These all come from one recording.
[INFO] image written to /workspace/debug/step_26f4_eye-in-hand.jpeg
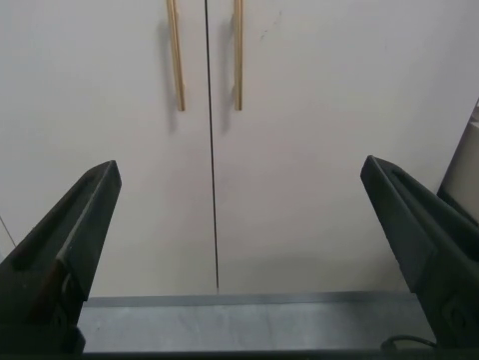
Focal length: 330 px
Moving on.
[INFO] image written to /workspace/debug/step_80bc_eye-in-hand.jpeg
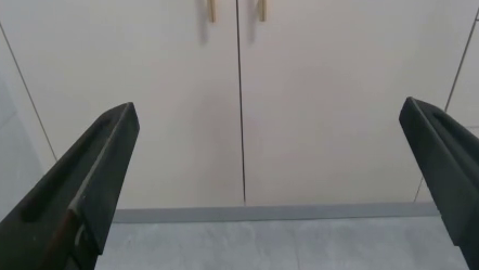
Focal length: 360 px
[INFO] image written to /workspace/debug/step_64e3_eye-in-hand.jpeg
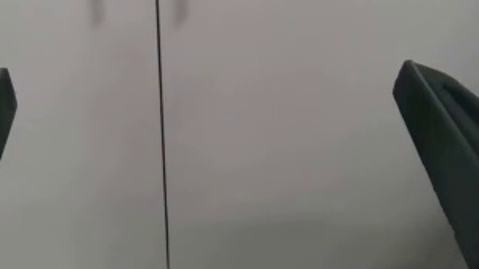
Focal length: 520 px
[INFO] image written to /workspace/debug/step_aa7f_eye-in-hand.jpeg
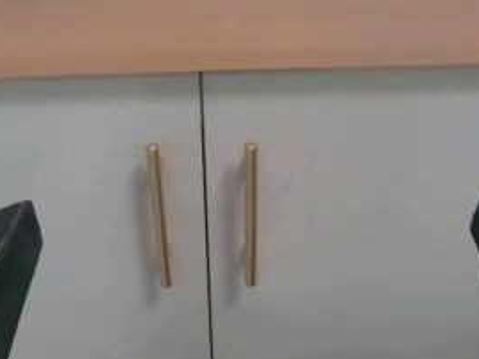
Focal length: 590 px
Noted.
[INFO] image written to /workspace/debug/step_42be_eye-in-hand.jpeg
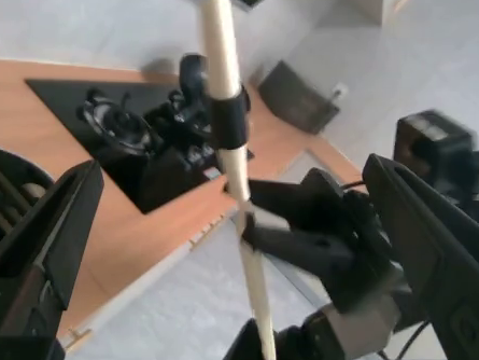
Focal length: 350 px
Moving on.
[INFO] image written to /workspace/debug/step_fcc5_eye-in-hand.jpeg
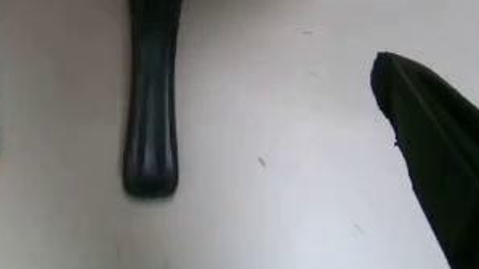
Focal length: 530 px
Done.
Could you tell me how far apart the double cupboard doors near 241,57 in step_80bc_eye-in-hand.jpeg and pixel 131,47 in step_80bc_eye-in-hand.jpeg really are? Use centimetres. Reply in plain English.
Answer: Straight-line distance, the double cupboard doors near 241,57 in step_80bc_eye-in-hand.jpeg to pixel 131,47 in step_80bc_eye-in-hand.jpeg: 18.1cm.
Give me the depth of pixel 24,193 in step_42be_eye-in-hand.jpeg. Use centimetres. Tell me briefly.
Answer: Measured from the camera, pixel 24,193 in step_42be_eye-in-hand.jpeg is 27.1cm away.
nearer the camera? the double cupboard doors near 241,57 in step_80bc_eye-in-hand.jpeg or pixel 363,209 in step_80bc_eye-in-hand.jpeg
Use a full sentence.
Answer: Between the double cupboard doors near 241,57 in step_80bc_eye-in-hand.jpeg and pixel 363,209 in step_80bc_eye-in-hand.jpeg, the one closer to the camera is the double cupboard doors near 241,57 in step_80bc_eye-in-hand.jpeg.
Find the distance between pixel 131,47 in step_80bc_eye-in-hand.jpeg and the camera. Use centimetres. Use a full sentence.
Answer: The distance between the lens and pixel 131,47 in step_80bc_eye-in-hand.jpeg is 57.6cm.
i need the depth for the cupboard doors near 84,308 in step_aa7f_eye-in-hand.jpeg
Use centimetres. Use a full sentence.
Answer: The camera depth at the cupboard doors near 84,308 in step_aa7f_eye-in-hand.jpeg is 55.3cm.
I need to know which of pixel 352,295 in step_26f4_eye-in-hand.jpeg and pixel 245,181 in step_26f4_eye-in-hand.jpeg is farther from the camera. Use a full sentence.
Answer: In terms of distance to the camera, between pixel 352,295 in step_26f4_eye-in-hand.jpeg and pixel 245,181 in step_26f4_eye-in-hand.jpeg the larger belongs to pixel 352,295 in step_26f4_eye-in-hand.jpeg.
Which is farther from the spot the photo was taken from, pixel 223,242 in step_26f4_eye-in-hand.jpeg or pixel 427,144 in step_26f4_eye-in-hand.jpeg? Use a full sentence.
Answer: Comparing how far pixel 223,242 in step_26f4_eye-in-hand.jpeg and pixel 427,144 in step_26f4_eye-in-hand.jpeg are from the camera, the farther is pixel 223,242 in step_26f4_eye-in-hand.jpeg.
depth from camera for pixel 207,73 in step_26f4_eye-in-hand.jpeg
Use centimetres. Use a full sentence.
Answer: The z-distance from the camera to pixel 207,73 in step_26f4_eye-in-hand.jpeg is 42.5cm.
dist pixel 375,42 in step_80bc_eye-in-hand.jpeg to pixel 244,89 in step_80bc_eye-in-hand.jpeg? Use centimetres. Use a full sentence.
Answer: Measured in 3D, the distance from pixel 375,42 in step_80bc_eye-in-hand.jpeg to pixel 244,89 in step_80bc_eye-in-hand.jpeg is 23.4cm.
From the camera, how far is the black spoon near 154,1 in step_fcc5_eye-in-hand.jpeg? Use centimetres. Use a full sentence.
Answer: The z-distance from the camera to the black spoon near 154,1 in step_fcc5_eye-in-hand.jpeg is 17.3cm.
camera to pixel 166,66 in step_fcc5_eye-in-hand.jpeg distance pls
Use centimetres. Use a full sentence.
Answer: The camera sees pixel 166,66 in step_fcc5_eye-in-hand.jpeg at a depth of 18.7cm.
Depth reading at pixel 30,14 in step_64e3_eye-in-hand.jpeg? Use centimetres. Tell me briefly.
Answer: From the lens, pixel 30,14 in step_64e3_eye-in-hand.jpeg is about 43.9cm away.
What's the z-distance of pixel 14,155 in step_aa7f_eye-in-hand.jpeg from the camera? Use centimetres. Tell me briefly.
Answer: From the lens, pixel 14,155 in step_aa7f_eye-in-hand.jpeg is about 46.4cm away.
